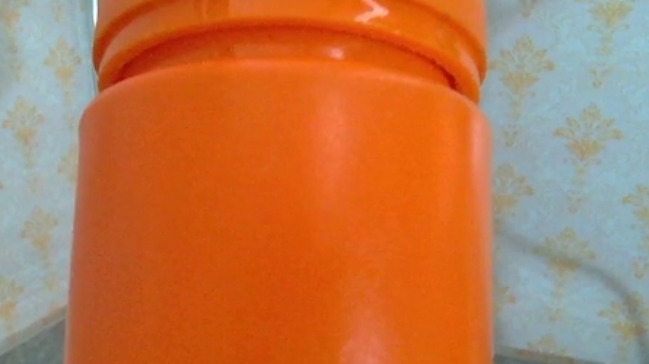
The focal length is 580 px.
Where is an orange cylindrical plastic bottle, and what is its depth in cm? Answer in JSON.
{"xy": [280, 351], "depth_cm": 5.2}
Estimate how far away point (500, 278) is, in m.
0.63
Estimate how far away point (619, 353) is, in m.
0.60
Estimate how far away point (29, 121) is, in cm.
64.4
